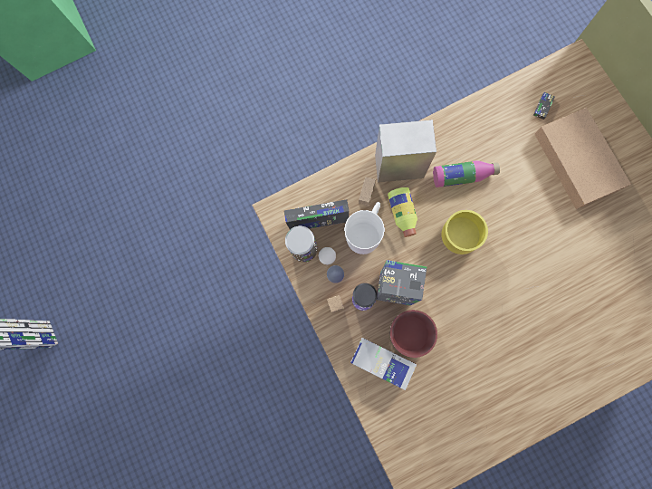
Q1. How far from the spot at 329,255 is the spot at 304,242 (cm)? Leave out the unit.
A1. 9.7

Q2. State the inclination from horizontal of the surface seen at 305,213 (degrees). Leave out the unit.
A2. 1

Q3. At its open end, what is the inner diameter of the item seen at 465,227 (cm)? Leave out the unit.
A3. 9.0

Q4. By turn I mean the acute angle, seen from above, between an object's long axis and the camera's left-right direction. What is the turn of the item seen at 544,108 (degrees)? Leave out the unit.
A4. 64

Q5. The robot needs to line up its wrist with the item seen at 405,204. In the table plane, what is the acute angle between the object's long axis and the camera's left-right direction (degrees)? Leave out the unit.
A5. 77

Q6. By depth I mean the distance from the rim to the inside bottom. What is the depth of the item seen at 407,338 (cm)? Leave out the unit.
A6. 5.3

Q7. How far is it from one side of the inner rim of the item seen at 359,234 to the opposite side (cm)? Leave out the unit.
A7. 8.8

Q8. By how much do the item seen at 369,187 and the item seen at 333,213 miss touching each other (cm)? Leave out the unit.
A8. 3.4

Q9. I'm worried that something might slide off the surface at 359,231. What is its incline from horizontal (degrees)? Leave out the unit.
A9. 0

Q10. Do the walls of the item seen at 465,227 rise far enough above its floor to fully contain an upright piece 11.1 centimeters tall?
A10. No.

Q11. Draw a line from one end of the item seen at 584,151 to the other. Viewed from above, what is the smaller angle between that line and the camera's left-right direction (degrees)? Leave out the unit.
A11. 67

